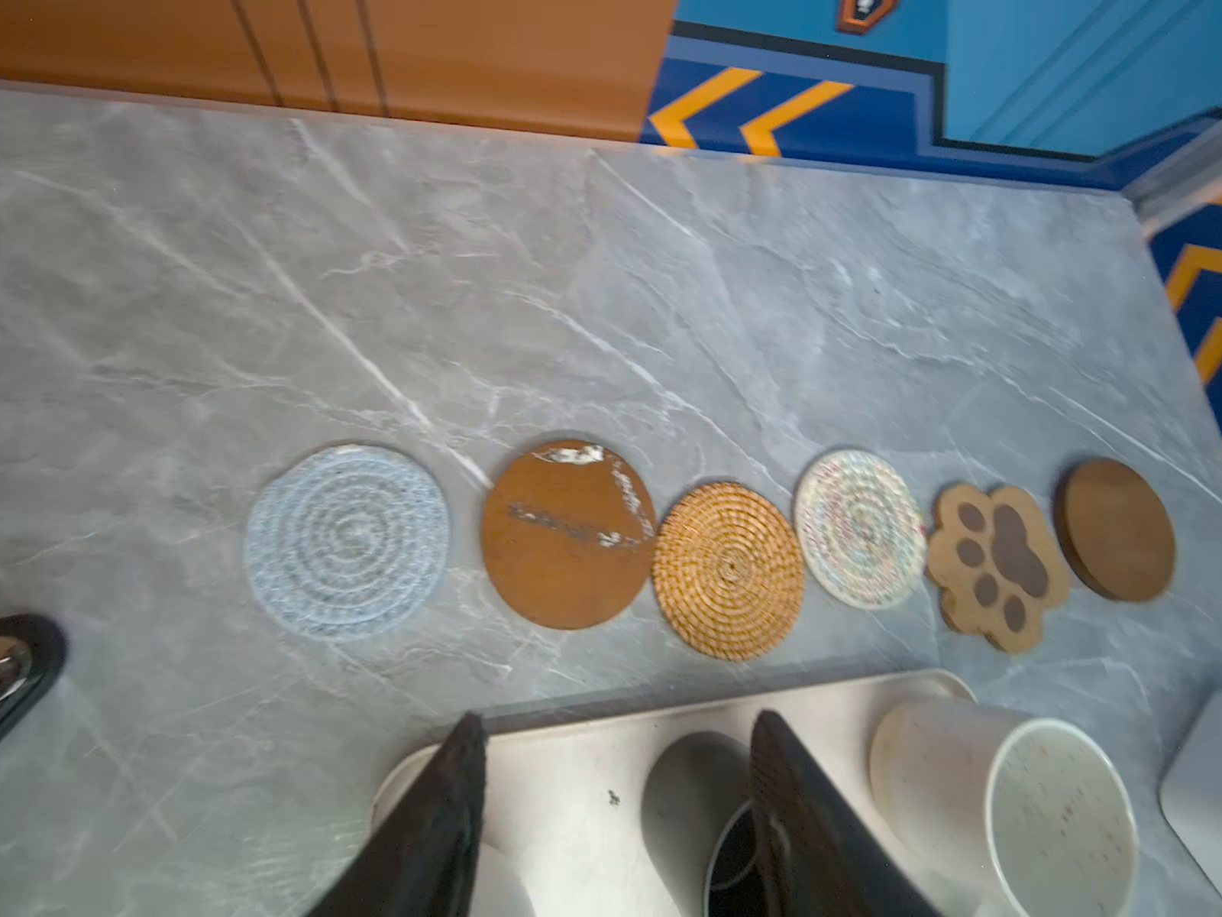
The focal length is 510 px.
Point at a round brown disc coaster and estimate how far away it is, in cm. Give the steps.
Pixel: (570, 510)
Edge pixels: (481, 534), (654, 534)
Size in pixels = 654 − 481 = 173 px
Actual size ≈ 10.7 cm
Distance = focal length × actual size / size in pixels = 510 × 10.7 / 173 = 31.5 cm
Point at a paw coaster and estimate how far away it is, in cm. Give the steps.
Pixel: (993, 562)
Edge pixels: (993, 644), (1003, 487)
Size in pixels = √((1003 − 993)² + (644 − 487)²) = 157 px
Actual size ≈ 11.3 cm
Distance = focal length × actual size / size in pixels = 510 × 11.3 / 157 = 36.7 cm
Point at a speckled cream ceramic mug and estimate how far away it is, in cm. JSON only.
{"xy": [1008, 829], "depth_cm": 30.0}
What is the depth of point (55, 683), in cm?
25.4
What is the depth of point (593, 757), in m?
0.30
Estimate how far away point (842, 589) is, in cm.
35.2
